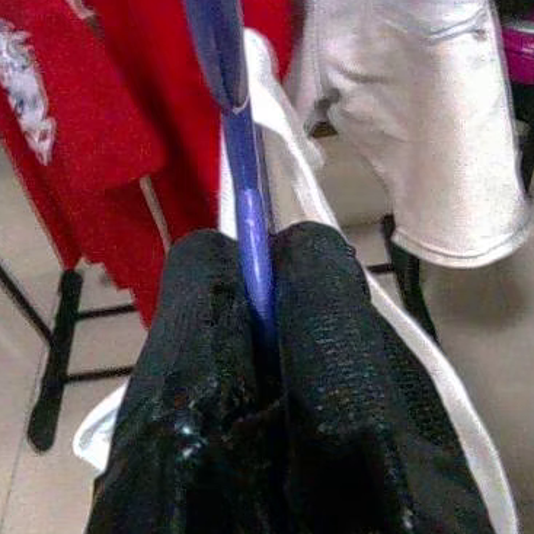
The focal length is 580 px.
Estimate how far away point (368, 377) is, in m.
0.060
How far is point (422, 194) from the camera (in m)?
0.578
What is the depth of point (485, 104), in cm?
49.1
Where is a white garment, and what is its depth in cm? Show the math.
Pixel: (397, 60)
Edge pixels: (289, 77), (498, 41)
Apparent span = sqrt((498 - 289)^2 + (77 - 41)^2) = 212 px
Actual span ≈ 21.1 cm
Distance from the camera = focal length * actual span / apparent span = 580 * 21.1 / 212 = 57.7 cm
